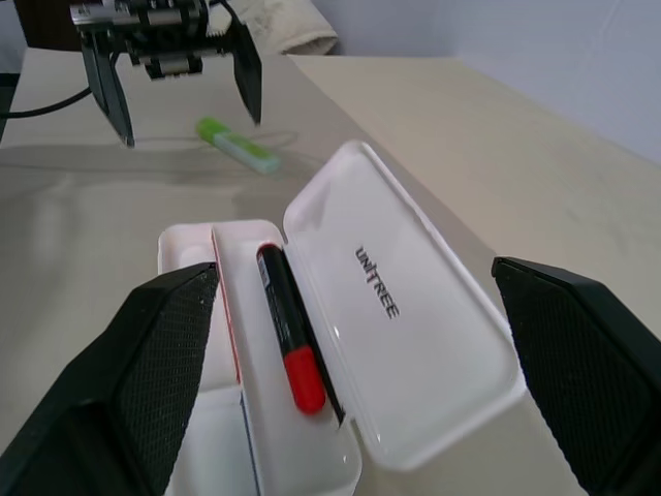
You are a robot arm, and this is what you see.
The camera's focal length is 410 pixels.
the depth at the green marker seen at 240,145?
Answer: 40.6 centimetres
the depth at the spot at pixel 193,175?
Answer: 37.3 centimetres
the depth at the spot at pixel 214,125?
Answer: 42.7 centimetres
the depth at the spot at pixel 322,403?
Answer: 21.3 centimetres
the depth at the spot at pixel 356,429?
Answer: 21.2 centimetres
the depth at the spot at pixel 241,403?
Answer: 21.5 centimetres
